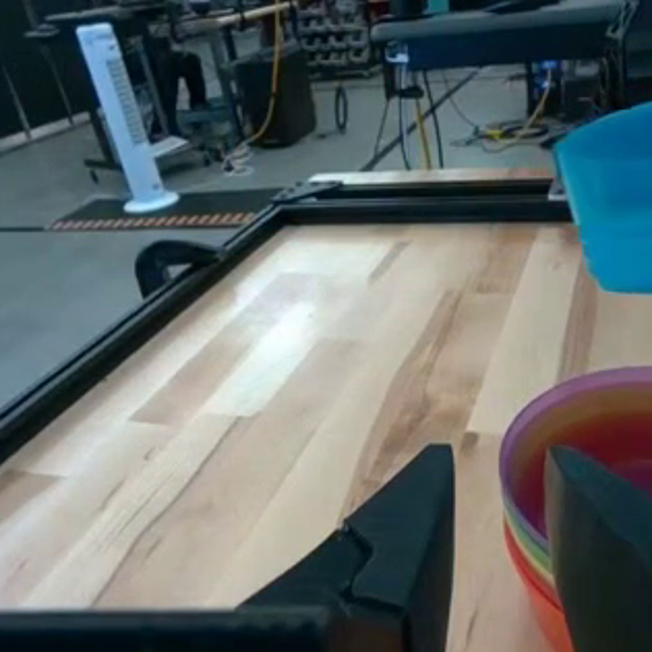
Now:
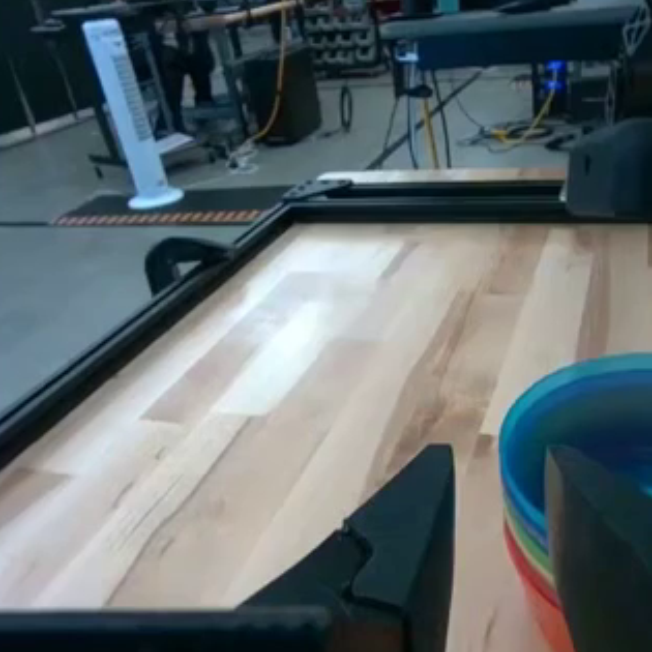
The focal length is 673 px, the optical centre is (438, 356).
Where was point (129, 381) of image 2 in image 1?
[119, 384]
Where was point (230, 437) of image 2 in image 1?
[218, 438]
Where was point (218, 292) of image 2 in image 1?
[207, 295]
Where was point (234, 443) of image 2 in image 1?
[223, 444]
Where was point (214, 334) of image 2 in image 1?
[204, 336]
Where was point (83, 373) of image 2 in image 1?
[73, 376]
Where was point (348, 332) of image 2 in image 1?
[337, 332]
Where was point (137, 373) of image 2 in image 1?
[127, 375]
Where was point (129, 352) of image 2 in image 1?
[119, 355]
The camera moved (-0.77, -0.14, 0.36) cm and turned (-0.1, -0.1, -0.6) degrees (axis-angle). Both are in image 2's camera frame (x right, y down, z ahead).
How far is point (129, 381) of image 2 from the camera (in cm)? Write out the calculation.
Match in image 1: (119, 384)
Lens distortion: small
Corrected for the turn = (119, 384) rotated by (0.1, 0.1, 0.6) degrees = (120, 379)
Parallax in x = 120 - 129 = -9 px, too small to triangulate
Estimated depth: about 47.5 cm
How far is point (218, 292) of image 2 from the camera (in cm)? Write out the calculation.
Match in image 1: (207, 295)
Lens distortion: small
Corrected for the turn = (207, 295) rotated by (0.1, 0.1, 0.6) degrees = (209, 291)
Parallax in x = 209 - 218 = -9 px, too small to triangulate
Estimated depth: about 58.7 cm
